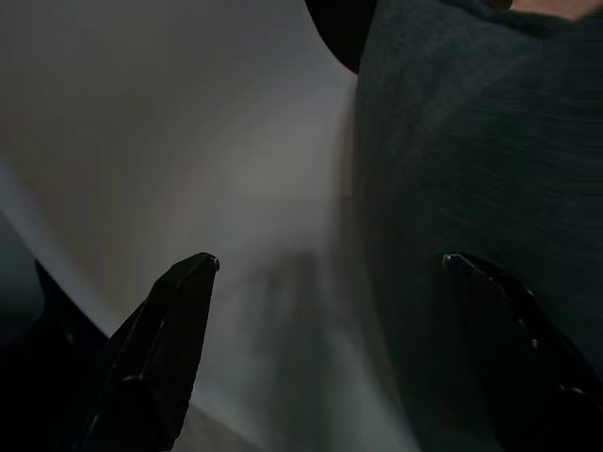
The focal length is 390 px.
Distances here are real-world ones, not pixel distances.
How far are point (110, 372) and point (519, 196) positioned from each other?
0.102 m

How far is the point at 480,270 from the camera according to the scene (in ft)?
0.307

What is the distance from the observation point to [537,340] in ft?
0.238

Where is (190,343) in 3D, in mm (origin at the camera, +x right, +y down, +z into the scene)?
(-27, 28, 90)

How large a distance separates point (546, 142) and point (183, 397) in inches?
4.14

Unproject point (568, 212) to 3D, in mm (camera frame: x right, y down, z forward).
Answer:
(62, -3, 90)

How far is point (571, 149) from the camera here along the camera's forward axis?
0.091 metres

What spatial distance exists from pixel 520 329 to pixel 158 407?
0.235ft

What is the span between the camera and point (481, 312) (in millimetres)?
93

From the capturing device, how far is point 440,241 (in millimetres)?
124

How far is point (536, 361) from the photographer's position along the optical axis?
0.225ft

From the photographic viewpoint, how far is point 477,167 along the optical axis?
11.1 cm

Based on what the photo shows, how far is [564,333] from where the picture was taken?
0.086 meters

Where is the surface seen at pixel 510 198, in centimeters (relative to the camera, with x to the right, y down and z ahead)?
(5.5, -0.7, 10.4)

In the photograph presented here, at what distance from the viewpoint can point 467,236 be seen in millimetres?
119
